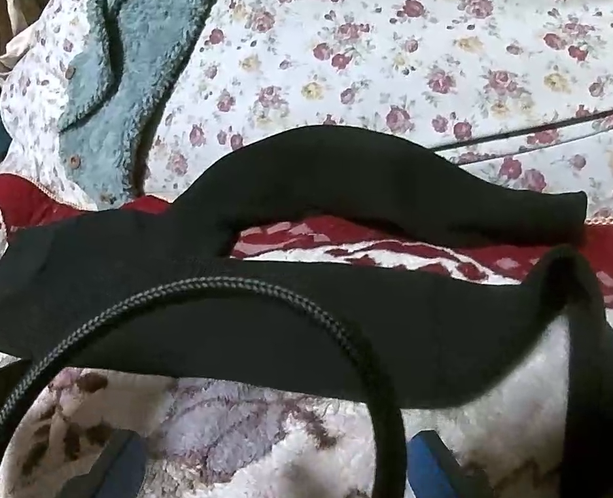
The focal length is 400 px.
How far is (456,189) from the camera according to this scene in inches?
14.00

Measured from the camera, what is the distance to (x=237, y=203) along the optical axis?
42.2 centimetres

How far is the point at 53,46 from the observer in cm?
53.4

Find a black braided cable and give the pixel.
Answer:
[390, 455]

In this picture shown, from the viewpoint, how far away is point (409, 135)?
1.410ft

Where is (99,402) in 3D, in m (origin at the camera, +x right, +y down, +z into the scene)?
(-0.152, 0.110, 0.253)

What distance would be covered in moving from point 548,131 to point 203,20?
438mm

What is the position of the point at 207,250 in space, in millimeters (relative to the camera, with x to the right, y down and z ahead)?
(-98, 0, 394)

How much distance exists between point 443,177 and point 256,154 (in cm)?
19.2

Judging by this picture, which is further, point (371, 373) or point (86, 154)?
point (86, 154)

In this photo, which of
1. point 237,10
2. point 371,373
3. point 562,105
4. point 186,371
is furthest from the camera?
point 237,10

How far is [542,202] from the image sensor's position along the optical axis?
0.335 meters

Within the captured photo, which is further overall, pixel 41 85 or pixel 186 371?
pixel 41 85

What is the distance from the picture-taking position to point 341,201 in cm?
39.7

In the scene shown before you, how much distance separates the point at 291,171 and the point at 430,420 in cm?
28.5

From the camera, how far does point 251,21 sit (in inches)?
18.14

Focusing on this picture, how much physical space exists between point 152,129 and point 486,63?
1.475 ft

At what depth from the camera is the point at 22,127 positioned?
24.43 inches
